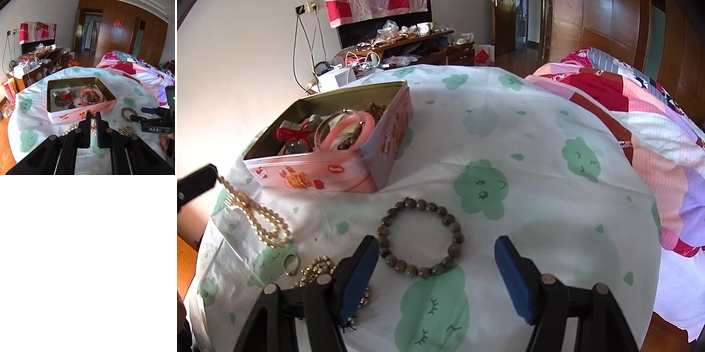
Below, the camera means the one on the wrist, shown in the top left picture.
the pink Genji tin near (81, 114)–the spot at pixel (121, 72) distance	0.53m
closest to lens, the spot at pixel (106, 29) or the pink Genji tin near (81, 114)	the pink Genji tin near (81, 114)
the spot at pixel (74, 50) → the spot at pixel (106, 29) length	1.45m
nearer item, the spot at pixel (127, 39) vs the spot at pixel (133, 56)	the spot at pixel (133, 56)
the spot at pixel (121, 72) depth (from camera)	0.60m
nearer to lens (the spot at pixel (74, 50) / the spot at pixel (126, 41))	the spot at pixel (126, 41)
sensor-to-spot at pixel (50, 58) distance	1.45m
